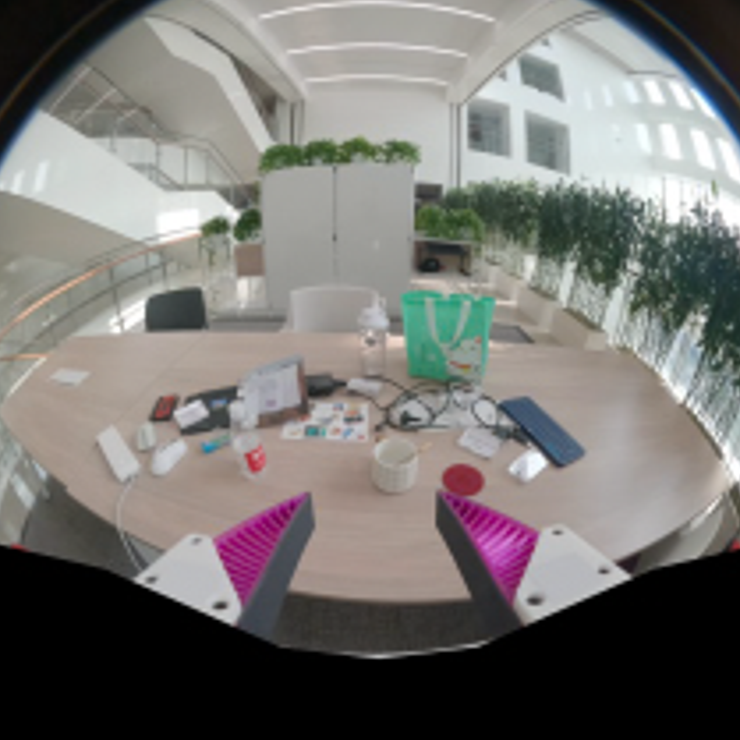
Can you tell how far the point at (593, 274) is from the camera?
2.374 m
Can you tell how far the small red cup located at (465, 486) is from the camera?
0.578 m
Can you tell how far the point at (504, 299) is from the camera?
4.283 m
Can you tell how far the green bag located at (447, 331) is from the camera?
0.851 m
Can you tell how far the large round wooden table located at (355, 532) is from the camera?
0.492 m
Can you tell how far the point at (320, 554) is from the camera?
0.449 m
